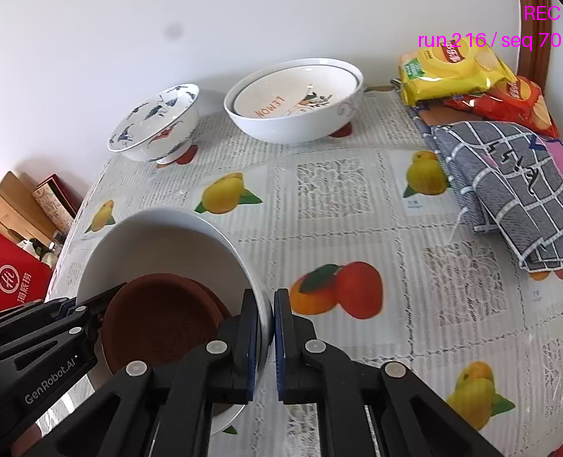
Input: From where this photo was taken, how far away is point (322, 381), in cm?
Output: 6.5
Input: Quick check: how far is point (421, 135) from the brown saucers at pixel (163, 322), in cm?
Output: 35.6
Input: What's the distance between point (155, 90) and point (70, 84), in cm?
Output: 23.2
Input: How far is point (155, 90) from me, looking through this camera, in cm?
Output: 41.7
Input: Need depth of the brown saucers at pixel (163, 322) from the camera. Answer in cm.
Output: 12.2
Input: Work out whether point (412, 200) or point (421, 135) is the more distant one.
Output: point (421, 135)
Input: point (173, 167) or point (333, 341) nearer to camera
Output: point (333, 341)
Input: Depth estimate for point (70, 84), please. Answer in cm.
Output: 36.2
